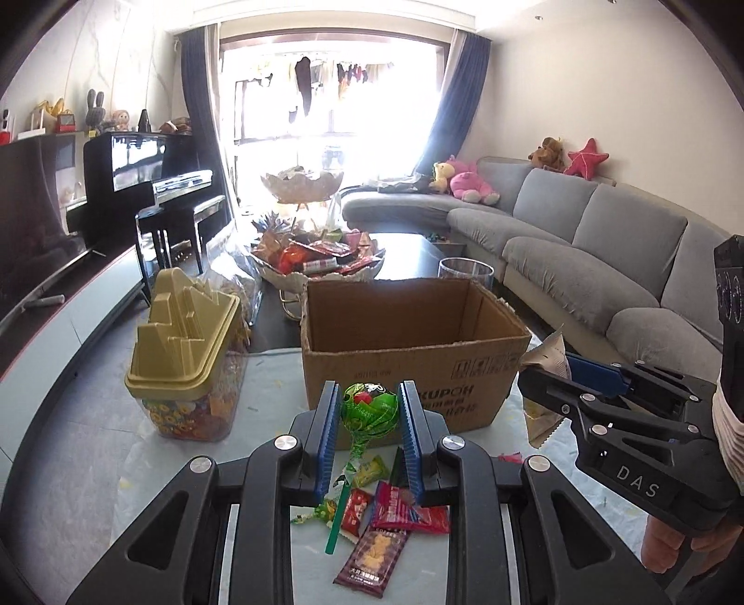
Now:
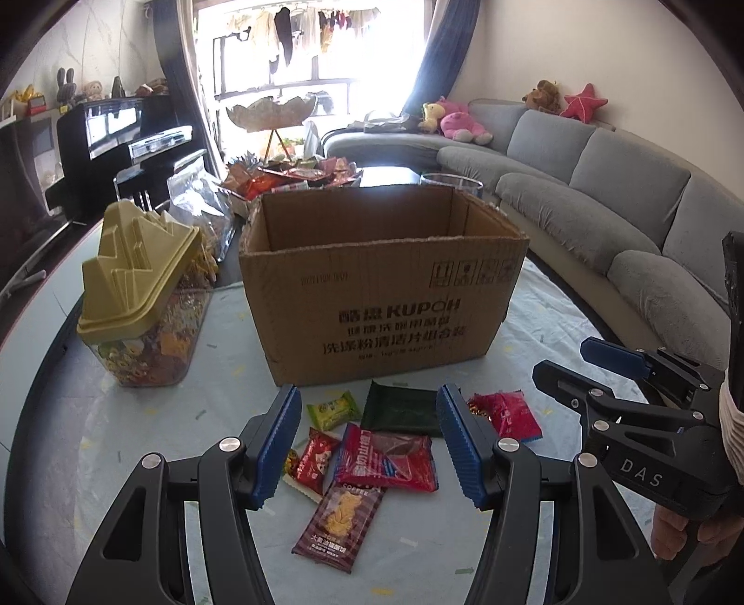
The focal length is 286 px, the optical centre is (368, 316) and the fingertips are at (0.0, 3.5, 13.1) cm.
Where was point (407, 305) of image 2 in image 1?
[432, 391]
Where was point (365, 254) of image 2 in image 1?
[405, 357]
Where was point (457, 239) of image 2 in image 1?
[476, 343]
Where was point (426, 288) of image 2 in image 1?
[448, 379]
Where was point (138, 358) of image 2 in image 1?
[187, 416]
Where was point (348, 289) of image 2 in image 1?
[389, 381]
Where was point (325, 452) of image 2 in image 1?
[362, 504]
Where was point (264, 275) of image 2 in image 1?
[325, 370]
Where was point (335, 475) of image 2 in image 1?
[370, 522]
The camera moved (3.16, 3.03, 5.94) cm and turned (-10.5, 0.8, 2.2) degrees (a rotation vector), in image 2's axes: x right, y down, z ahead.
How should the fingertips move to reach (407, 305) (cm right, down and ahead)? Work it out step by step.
In image 1: (432, 391)
Lens distortion: too large to triangulate
Depth by eye: about 22.8 cm
Right of the camera = (x - centre x) * depth / focal length = (407 - 368) * 22.8 / 286 = 3.1 cm
Down from the camera = (y - centre y) * depth / focal length = (305 - 316) * 22.8 / 286 = -0.9 cm
Offset = (right, down, depth) - fingertips = (3.1, -0.9, 22.8) - (0.0, 3.5, 13.1) = (3.1, -4.4, 9.7) cm
Between the fingers? no
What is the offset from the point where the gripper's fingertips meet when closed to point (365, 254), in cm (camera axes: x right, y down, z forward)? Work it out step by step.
In image 1: (405, 357)
Lens distortion: small
Corrected for the turn = (405, 357) rotated by (10.5, -0.8, -2.2) degrees = (401, 303)
Shift in y = 303 - 254 = 49 px
Pixels from centre = 303 - 316 = -13 px
Depth = (focal length * move down - pixels from centre * move ahead) / shift = (286 * 3.03 - (-13) * 5.94) / 49 = (866.58 - (-77.22)) / 49 = 943.8 / 49 = 19.3 cm
Right of the camera = (x - centre x) * depth / focal length = (365 - 368) * 19.3 / 286 = -0.2 cm
Down from the camera = (y - centre y) * depth / focal length = (254 - 316) * 19.3 / 286 = -4.2 cm
Offset = (right, down, depth) - fingertips = (-0.2, -4.2, 19.3) - (0.0, 3.5, 13.1) = (-0.2, -7.7, 6.2) cm
Between the fingers? no
